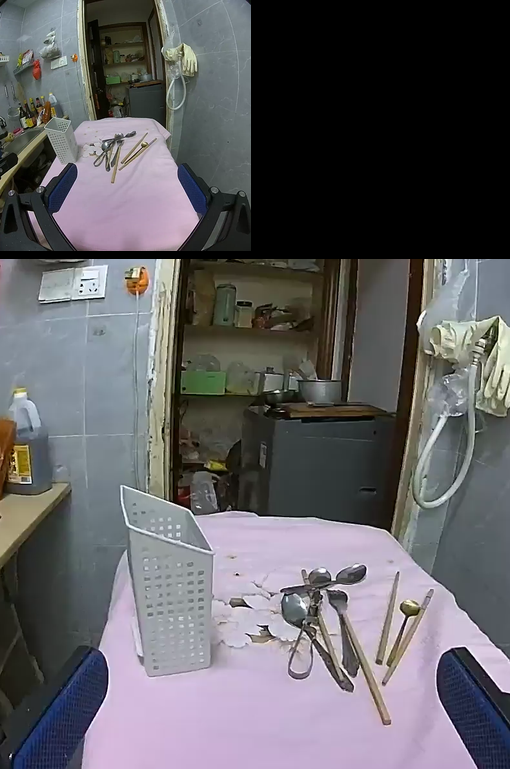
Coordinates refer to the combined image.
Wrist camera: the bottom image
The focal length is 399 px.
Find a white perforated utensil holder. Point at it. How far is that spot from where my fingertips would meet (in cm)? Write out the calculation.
Where the fingertips would meet: at (272, 641), depth ≈ 13.1 cm
White perforated utensil holder: at (170, 590), depth ≈ 34.6 cm
Forward = object depth - fingertip depth = 34.6 - 13.1 = 21.5 cm
Right of the fingertips ≈ -9.1 cm
Down from the fingertips ≈ 1.3 cm
Straight-line distance = √(forward² + right² + down²) = √(21.5² + (-9.1)² + 1.3²) = 23.4 cm
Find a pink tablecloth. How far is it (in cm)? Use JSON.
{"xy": [279, 764], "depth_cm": 29.6}
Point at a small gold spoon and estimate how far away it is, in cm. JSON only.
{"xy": [409, 607], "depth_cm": 52.7}
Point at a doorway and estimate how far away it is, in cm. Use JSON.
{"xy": [292, 346], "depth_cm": 214.1}
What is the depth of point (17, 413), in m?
0.750
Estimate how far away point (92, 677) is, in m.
0.097
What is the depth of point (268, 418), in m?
1.385
